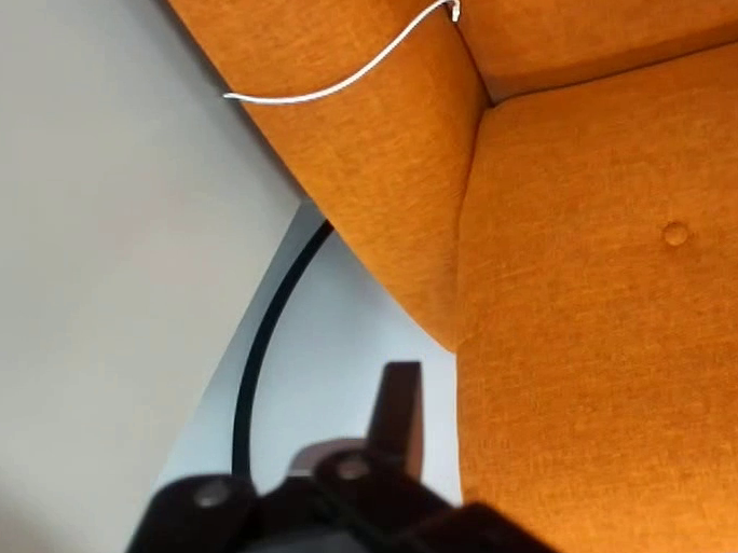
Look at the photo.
camera to the spot at (645, 506) distance pls
Answer in inches. Tell me briefly.
Somewhere near 24.9in.

how far apart the spot at (645, 506) and the spot at (413, 483)
Answer in inches. Answer in a sentence.
That's roughly 23.2in.

the spot at (404, 68) further than 62in from cam
no

